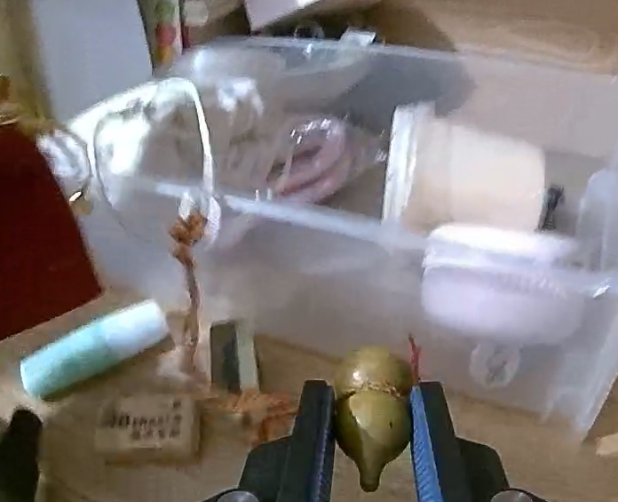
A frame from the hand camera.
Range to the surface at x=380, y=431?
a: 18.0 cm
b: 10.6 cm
b

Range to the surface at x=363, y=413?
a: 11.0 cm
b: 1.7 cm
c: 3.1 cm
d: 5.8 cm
a

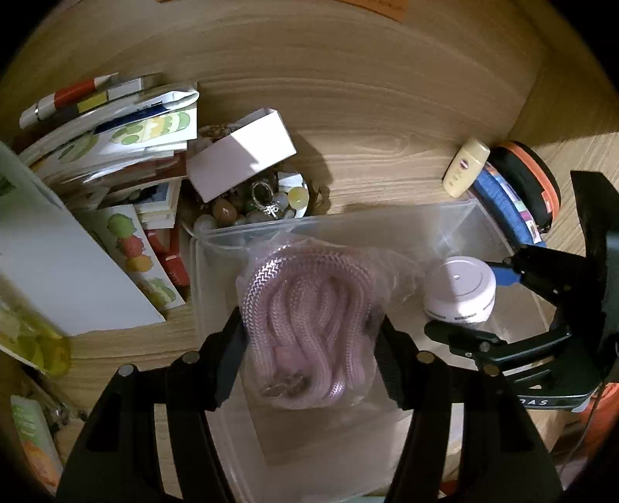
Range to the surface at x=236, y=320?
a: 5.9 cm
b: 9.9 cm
b

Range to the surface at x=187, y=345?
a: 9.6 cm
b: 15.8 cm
b

